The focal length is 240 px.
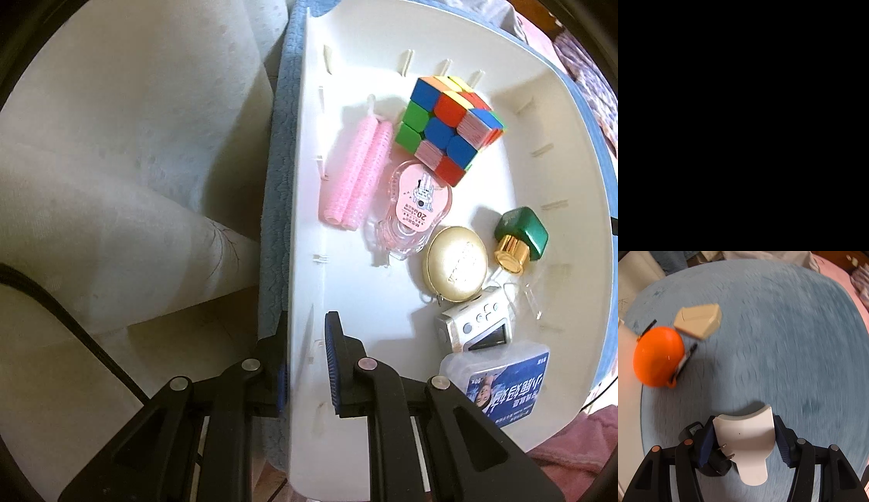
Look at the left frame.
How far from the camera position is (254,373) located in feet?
0.25

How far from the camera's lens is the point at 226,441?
0.155 ft

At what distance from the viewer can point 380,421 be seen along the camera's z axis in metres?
0.06

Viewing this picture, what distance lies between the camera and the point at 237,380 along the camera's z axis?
72 mm
